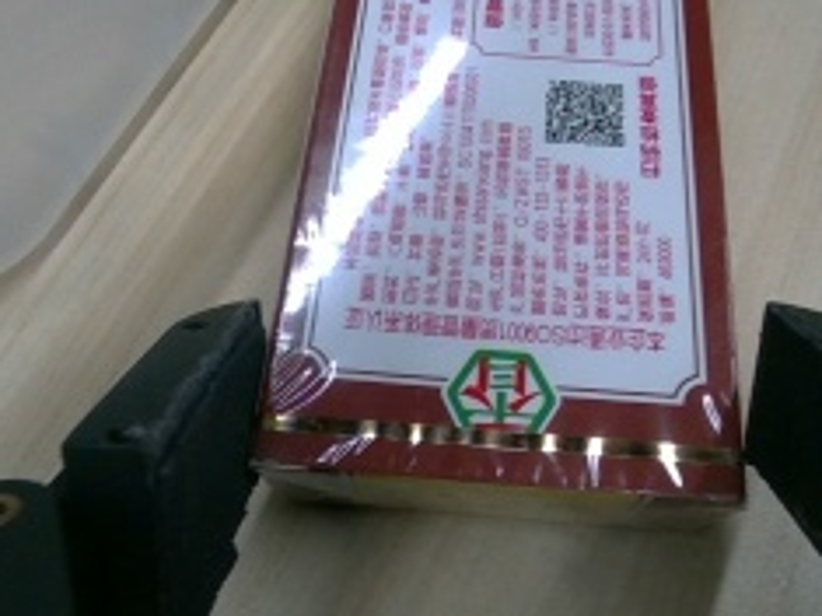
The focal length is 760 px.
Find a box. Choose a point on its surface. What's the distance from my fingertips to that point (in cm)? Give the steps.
Where the fingertips would meet: at (509, 355), depth: about 11.4 cm
Box: at (501, 379), depth: about 9.6 cm
Ahead = object depth - fingertip depth = 9.6 - 11.4 = -1.8 cm
Right of the fingertips: about -0.2 cm
Down from the fingertips: about 0.2 cm
Total distance = sqrt(ahead^2 + right^2 + down^2) = sqrt((-1.8)^2 + (-0.2)^2 + 0.2^2) = 1.8 cm
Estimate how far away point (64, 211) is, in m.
0.13
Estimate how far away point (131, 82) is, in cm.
12.7
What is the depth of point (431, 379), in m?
0.09
